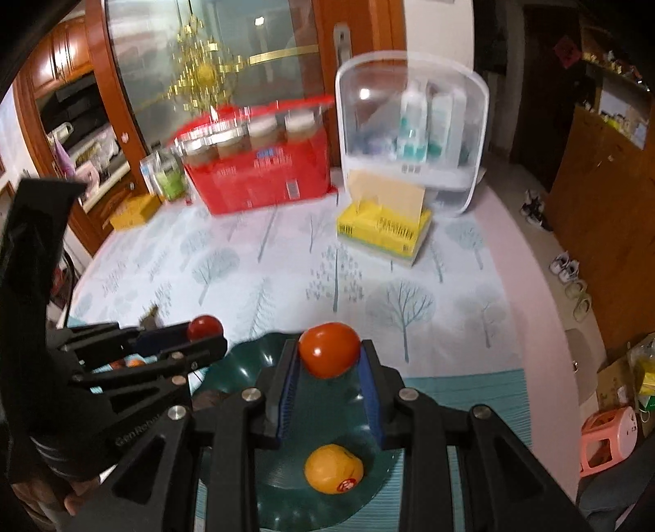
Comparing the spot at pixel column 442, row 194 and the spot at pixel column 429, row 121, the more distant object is the spot at pixel column 442, row 194.
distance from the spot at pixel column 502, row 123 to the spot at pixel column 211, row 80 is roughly one hundred twenty-four inches
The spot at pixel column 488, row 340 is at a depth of eleven inches.
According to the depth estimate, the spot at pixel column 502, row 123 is seventy-eight inches from the camera.
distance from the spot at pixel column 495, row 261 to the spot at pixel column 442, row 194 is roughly six inches
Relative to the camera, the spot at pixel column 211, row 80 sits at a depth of seventeen inches.
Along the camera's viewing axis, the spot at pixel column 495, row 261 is fourteen inches out.
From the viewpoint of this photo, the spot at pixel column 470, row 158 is thirteen inches away.
